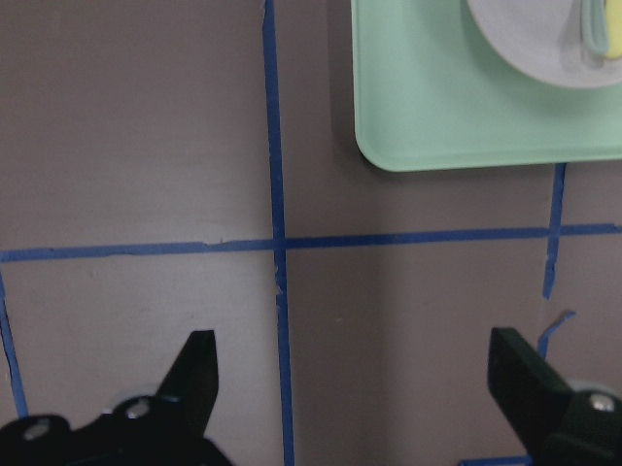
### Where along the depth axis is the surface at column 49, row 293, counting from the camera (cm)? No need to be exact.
approximately 39 cm

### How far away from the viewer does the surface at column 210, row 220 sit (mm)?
approximately 383 mm

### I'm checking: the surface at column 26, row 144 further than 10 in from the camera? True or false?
true

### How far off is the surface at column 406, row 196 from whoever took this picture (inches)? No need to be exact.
approximately 15 in

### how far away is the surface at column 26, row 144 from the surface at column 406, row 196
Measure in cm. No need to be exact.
approximately 31 cm

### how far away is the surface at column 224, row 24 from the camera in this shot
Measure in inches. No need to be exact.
approximately 14 in

